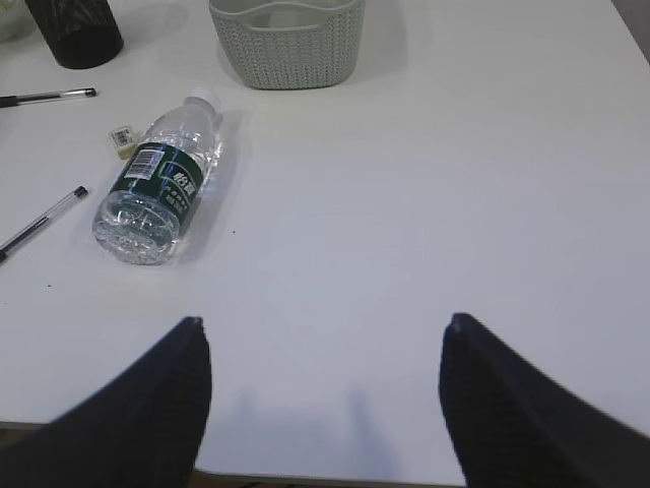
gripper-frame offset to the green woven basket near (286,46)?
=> I can touch the green woven basket near (286,46) with my fingertips by moving 0.026 m left, 0.030 m up and 0.406 m forward.
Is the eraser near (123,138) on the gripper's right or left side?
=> To reach the eraser near (123,138), the hand has to go left.
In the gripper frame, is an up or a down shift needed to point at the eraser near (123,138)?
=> For pointing at the eraser near (123,138), the required vertical shift in the end effector's frame is down.
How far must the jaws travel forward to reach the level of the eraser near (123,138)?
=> Only counting the approach direction, the eraser near (123,138) is forward of the fingertip plane by 0.377 m.
